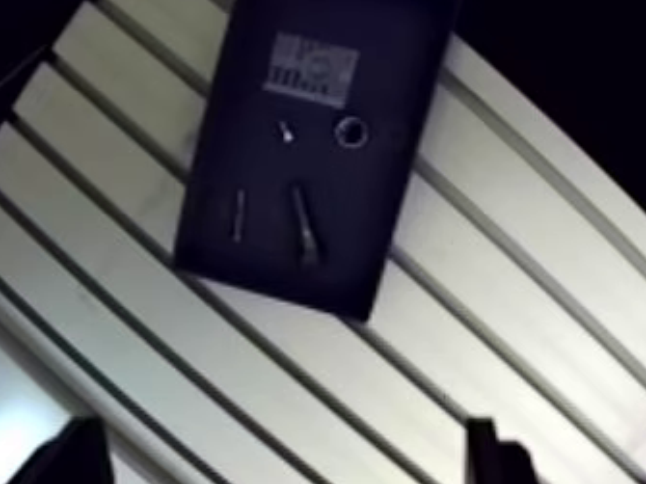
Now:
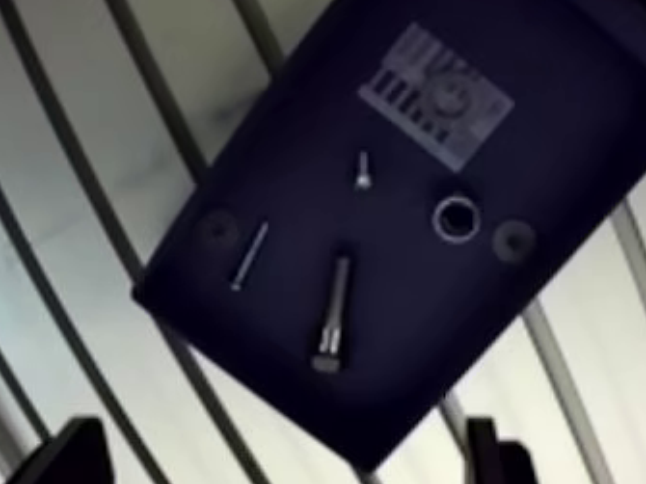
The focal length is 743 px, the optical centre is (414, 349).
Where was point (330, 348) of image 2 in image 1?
[310, 245]
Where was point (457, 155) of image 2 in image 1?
[338, 96]
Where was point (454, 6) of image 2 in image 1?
[296, 12]
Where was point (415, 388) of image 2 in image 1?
[373, 250]
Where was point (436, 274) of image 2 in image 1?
[358, 175]
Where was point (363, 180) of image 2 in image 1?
[287, 136]
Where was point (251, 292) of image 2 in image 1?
[248, 236]
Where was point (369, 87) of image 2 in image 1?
[269, 81]
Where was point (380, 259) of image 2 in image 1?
[319, 181]
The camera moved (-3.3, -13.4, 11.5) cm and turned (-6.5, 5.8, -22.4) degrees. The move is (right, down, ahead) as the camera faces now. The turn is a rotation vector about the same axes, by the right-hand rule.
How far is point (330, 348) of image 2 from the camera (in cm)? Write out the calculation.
Same point in image 1: (310, 245)
Lens distortion: small
With the camera's turn undone = (310, 245) rotated by (6.5, -5.8, 22.4) degrees = (297, 108)
Parallax in y = 108 - 348 = -240 px
Pixels from centre = 108 - 349 = -241 px
Depth = (focal length * move down - pixels from centre * move ahead) / parallax = (743 * (-13.4) - (-241) * 11.5) / (-240) = (-9956.2 - (-2771.5)) / (-240) = -7184.7 / (-240) = 29.9 cm
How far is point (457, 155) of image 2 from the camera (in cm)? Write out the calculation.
Same point in image 1: (338, 96)
Lens distortion: too large to triangulate
Depth ≈ 28.0 cm
